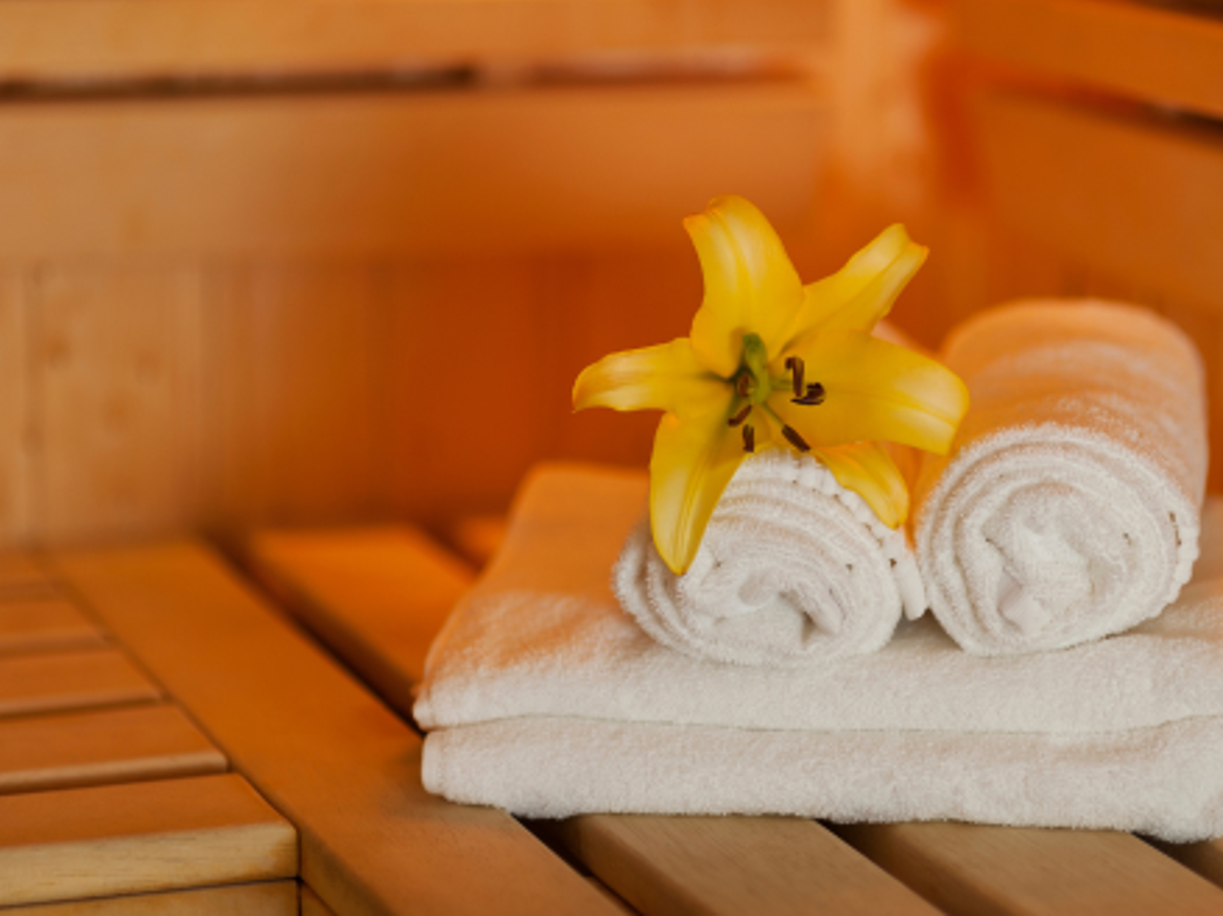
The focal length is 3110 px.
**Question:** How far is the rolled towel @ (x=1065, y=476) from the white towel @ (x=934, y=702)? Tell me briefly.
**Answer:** Just about 9.8 centimeters.

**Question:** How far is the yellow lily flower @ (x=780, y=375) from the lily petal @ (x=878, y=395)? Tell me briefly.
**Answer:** Just about 4.0 centimeters.

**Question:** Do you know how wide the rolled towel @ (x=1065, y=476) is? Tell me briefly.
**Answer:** roughly 10.3 centimeters

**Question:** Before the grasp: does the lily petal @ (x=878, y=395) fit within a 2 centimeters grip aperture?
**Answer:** No

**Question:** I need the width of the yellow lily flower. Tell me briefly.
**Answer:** It measures about 13.7 centimeters.

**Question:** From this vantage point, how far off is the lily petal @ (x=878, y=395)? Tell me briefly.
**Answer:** It's about 113.9 centimeters away.

